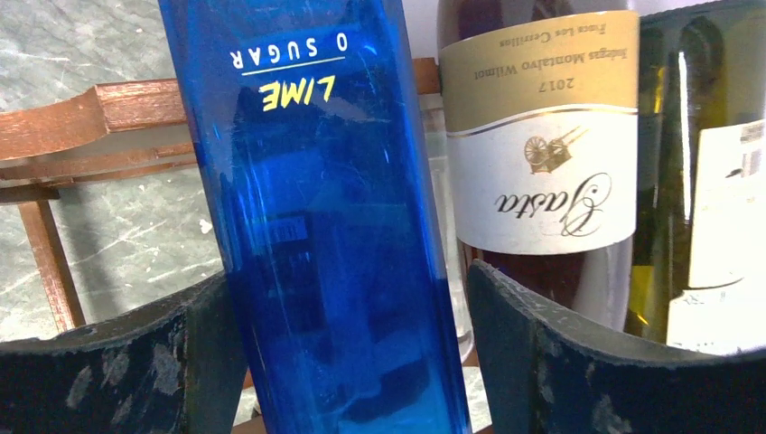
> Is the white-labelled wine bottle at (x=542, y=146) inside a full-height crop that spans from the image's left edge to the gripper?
no
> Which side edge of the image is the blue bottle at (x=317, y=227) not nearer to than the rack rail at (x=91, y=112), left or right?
left
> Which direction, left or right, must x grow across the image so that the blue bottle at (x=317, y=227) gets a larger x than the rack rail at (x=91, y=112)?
right
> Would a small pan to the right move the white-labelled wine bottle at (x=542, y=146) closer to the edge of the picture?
no
